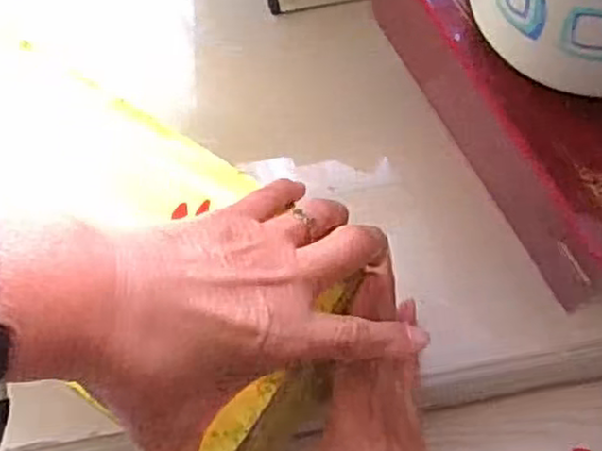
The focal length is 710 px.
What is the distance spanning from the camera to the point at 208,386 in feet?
0.936

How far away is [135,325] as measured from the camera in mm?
253

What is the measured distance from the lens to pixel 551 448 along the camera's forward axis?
450 millimetres

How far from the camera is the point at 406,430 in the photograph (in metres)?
0.370

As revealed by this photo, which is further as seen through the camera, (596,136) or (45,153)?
(45,153)

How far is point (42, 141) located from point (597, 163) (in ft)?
1.328

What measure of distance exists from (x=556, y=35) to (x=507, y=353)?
0.244 m

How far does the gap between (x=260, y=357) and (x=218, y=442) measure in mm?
54

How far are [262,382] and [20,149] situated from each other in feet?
0.981

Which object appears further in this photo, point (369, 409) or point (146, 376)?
point (369, 409)

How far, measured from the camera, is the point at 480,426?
480 mm

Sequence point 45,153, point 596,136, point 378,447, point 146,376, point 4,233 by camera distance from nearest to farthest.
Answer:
point 4,233 → point 146,376 → point 596,136 → point 378,447 → point 45,153

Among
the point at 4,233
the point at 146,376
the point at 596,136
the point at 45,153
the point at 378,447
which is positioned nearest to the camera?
the point at 4,233

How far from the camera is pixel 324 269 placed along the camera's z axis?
0.313 metres

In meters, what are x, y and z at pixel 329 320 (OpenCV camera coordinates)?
(0.014, 0.040, 0.311)

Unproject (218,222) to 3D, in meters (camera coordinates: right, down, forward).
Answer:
(-0.033, -0.003, 0.308)

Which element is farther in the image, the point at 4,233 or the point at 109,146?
the point at 109,146

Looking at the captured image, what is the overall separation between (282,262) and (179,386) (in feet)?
0.208

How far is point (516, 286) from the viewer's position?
45.4 centimetres

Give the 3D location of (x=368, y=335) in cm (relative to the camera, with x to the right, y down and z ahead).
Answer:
(3.1, 4.7, 31.7)

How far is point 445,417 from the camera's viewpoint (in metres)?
0.494

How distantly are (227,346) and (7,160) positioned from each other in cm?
30.2

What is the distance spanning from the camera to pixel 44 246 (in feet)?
0.774
